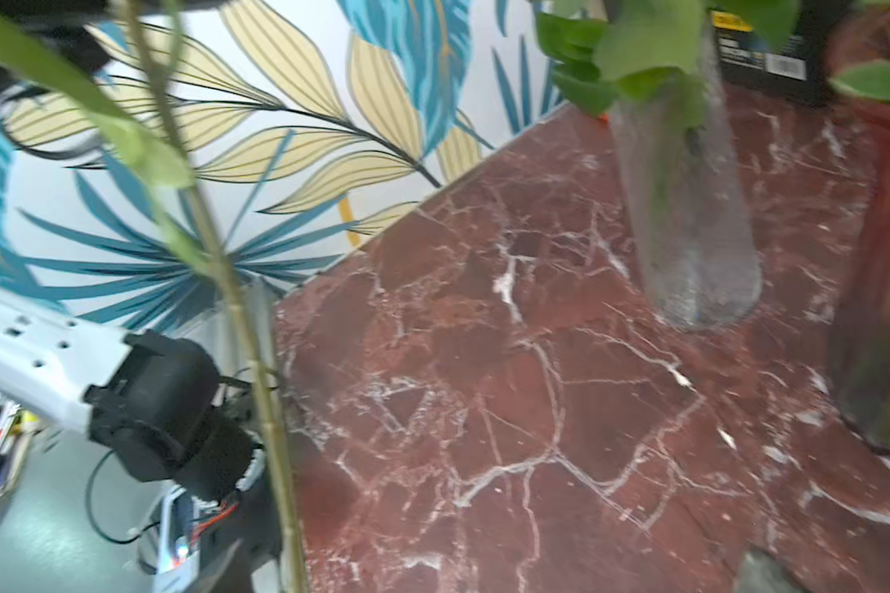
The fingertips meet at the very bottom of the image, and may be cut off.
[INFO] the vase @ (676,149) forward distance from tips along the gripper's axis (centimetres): 25.5
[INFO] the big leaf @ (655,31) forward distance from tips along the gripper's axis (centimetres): 14.9
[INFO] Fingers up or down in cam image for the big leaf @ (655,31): up
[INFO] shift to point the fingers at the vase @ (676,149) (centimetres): 11.1 right / 0.8 up
